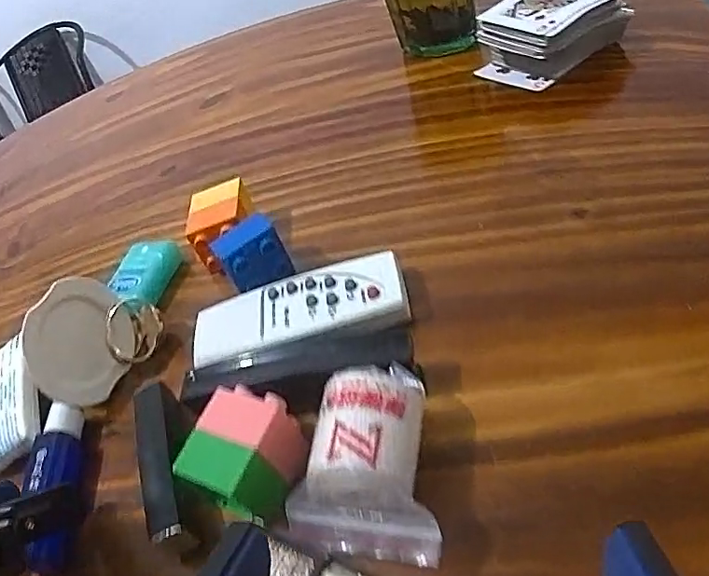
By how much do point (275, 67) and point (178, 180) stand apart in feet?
0.569

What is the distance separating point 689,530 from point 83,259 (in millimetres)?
407

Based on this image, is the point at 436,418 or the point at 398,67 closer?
the point at 436,418

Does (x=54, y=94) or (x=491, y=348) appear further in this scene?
(x=54, y=94)

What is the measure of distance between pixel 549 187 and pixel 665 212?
6.4 cm

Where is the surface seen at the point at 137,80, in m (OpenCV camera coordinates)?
(-0.277, -0.268, 0.658)

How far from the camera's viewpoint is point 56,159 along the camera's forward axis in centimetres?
57.3

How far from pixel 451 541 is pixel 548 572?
0.117ft

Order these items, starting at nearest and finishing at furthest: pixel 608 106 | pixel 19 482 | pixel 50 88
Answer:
pixel 19 482 → pixel 608 106 → pixel 50 88

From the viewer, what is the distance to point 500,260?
265 mm

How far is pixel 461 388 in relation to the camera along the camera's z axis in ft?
0.734

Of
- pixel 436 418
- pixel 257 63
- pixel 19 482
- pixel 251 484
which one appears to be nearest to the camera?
pixel 251 484

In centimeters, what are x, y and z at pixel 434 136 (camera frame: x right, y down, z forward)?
(4.8, -9.8, 35.6)

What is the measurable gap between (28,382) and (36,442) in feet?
0.151

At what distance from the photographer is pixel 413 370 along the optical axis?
0.717 feet

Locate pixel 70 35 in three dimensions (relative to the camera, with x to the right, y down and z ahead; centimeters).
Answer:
(-107.7, -97.2, 181.3)

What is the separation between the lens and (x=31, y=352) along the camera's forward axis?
253 millimetres

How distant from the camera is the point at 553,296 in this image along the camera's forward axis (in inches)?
9.51

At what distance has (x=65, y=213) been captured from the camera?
1.513 ft

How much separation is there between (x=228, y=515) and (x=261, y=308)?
0.097m

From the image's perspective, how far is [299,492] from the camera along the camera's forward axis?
188mm

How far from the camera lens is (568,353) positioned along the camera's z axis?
8.63 inches

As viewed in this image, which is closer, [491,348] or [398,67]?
[491,348]
